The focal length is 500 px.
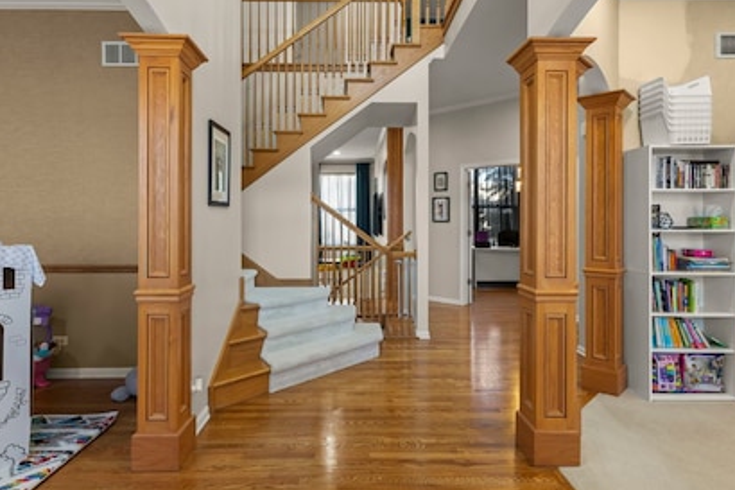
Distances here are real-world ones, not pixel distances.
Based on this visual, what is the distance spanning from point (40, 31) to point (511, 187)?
26.9 ft

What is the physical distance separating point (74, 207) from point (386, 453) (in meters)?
3.20

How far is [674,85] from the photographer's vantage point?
4.13 m

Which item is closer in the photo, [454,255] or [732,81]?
[732,81]

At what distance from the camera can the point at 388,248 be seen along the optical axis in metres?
5.53

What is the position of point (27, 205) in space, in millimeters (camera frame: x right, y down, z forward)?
(-2809, -330, 4061)

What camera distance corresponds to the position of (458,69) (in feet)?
19.9

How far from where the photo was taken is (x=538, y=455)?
2709mm

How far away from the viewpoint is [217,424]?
3.19m

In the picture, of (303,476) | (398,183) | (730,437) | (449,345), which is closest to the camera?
(303,476)

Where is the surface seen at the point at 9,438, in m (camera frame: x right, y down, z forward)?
(-1.88, 1.02, 2.62)

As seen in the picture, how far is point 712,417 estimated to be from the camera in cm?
345

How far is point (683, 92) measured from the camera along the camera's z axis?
12.2ft

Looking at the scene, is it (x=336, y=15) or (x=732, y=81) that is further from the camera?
(x=336, y=15)

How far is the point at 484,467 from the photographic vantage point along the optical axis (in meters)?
2.68

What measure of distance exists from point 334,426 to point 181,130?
1996 mm

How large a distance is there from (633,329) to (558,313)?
1606 mm

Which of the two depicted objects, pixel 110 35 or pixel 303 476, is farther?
pixel 110 35

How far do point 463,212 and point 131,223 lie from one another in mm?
5196

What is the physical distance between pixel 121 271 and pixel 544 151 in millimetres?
3416

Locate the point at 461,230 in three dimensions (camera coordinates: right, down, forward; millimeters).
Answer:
(1478, -237, 7944)

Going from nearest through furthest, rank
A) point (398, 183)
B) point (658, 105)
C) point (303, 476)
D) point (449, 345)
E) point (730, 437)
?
point (303, 476), point (730, 437), point (658, 105), point (449, 345), point (398, 183)

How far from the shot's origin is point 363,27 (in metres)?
5.85
